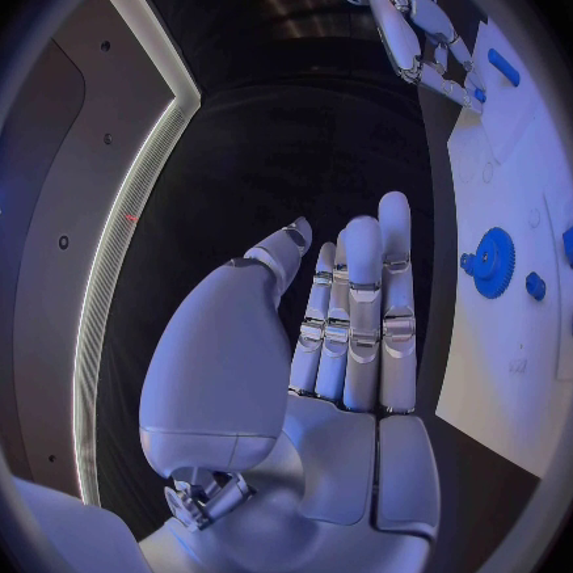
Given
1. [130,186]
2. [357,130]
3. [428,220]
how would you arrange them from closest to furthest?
[428,220] → [357,130] → [130,186]

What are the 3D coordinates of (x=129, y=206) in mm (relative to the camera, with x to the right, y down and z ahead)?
(-1141, -480, 945)

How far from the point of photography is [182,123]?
112.1 centimetres

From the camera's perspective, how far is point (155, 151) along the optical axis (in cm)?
100.9

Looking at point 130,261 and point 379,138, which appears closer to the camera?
point 379,138

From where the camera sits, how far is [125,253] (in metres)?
0.99

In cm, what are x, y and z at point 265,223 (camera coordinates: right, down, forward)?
(-8.9, -21.7, 74.6)

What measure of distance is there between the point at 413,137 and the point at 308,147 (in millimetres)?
532

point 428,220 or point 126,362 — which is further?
point 126,362

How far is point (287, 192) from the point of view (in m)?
0.75

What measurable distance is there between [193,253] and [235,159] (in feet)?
1.56

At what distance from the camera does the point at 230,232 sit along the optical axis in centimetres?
78.6

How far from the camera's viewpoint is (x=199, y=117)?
1.12 m

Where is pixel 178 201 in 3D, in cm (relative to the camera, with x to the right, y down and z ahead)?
(-66.6, -43.1, 94.5)

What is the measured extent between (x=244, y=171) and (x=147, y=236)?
2.493 ft

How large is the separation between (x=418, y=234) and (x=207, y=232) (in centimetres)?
92.3

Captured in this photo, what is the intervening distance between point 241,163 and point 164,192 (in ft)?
2.10

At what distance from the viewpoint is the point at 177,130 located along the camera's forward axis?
1.10m

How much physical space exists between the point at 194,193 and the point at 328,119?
32.04 inches

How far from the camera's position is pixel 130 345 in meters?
0.81

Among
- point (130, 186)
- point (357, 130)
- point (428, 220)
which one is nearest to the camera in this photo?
point (428, 220)

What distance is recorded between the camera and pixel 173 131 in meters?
1.08

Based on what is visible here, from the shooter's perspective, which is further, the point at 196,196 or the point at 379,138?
the point at 196,196
